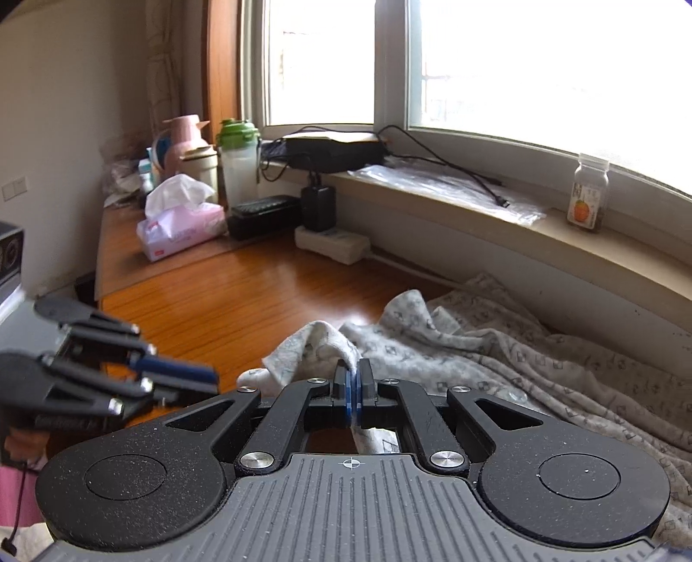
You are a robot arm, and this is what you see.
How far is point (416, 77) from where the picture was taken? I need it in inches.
18.2 inches.
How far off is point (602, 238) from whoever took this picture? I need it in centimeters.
27.1 centimeters.
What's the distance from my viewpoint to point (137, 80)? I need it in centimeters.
109.5 centimeters.
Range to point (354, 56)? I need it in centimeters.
58.7 centimeters.
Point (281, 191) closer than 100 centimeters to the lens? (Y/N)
Y.
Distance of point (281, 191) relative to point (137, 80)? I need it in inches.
54.6 inches.
